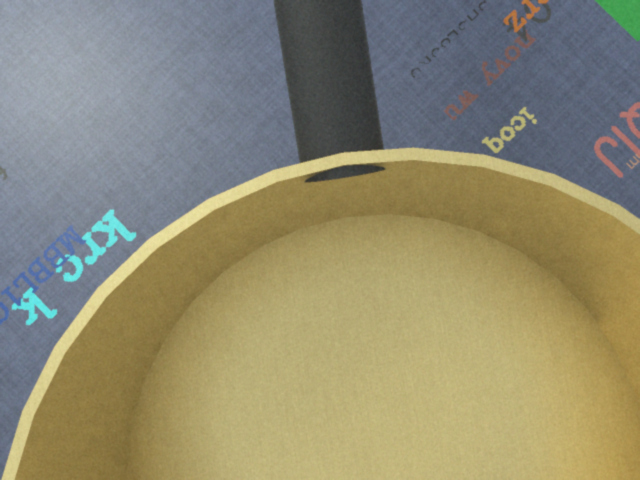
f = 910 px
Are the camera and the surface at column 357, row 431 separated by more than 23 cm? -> yes
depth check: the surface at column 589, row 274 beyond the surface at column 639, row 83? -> no
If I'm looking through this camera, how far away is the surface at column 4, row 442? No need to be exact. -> 33 cm from the camera.
